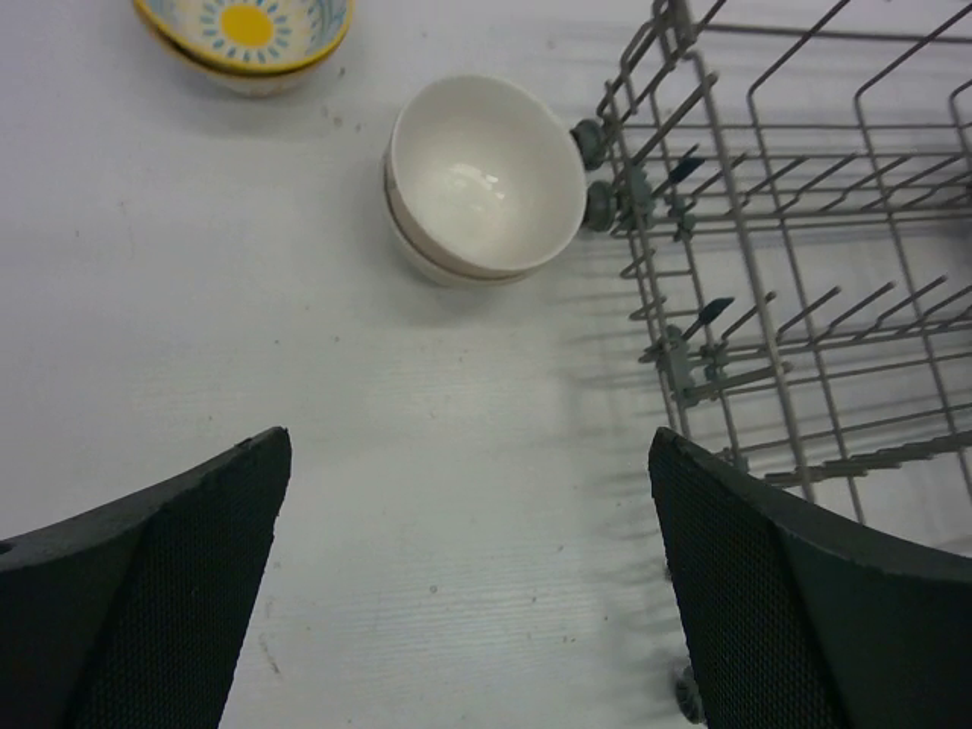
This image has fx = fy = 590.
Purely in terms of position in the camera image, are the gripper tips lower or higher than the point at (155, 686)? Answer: higher
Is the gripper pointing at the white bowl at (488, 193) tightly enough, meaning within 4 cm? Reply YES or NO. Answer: NO
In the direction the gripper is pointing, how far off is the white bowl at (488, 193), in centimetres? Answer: 24.4 cm
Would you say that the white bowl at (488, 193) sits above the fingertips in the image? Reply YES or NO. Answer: YES
